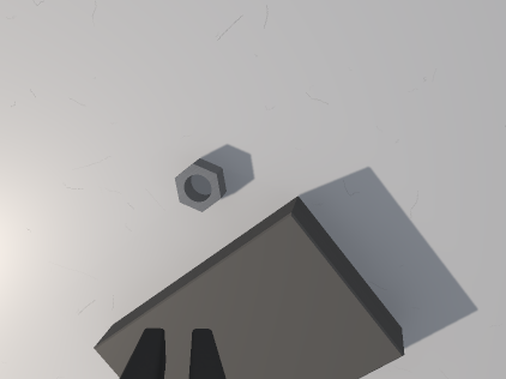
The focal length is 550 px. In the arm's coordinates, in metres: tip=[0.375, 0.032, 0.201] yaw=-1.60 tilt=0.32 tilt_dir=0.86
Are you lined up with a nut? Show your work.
Nut: at (192, 194)
Going straight down, the gripper lands at: (256, 211)
Error right in the picture ≈ -0.027 m
Error up in the picture ≈ 0.007 m
Picture right, in the arm's axes = (cos(yaw), sin(yaw)) = (cos(-1.60), sin(-1.60)) = (-0.029, -1.000)
Picture up, in the arm's axes = (-sin(yaw), cos(yaw)) = (1.000, -0.029)
Move = error right × picture right + error up × picture up = -0.027 × (-0.029, -1.000) + 0.007 × (1.000, -0.029) = (0.008, 0.027) m
Target = tip + move = (0.375, 0.032) + (0.008, 0.027) = (0.383, 0.059) m
Distance to move = √(0.008² + 0.027²) = 0.028 m
Lined up (within 0.02 m)? 0.028 ≥ 0.02, so no
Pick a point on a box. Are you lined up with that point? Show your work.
Box: at (267, 317)
Going straight down, the gripper lands at: (256, 211)
Error right in the picture ≈ 0.012 m
Error up in the picture ≈ -0.039 m
Picture right, in the arm's axes = (cos(yaw), sin(yaw)) = (cos(-1.60), sin(-1.60)) = (-0.029, -1.000)
Picture up, in the arm's axes = (-sin(yaw), cos(yaw)) = (1.000, -0.029)
Move = error right × picture right + error up × picture up = 0.012 × (-0.029, -1.000) + (-0.039) × (1.000, -0.029) = (-0.039, -0.011) m
Target = tip + move = (0.375, 0.032) + (-0.039, -0.011) = (0.336, 0.021) m
Distance to move = √((-0.039)² + (-0.011)²) = 0.041 m
Lined up (within 0.02 m)? 0.041 ≥ 0.02, so no
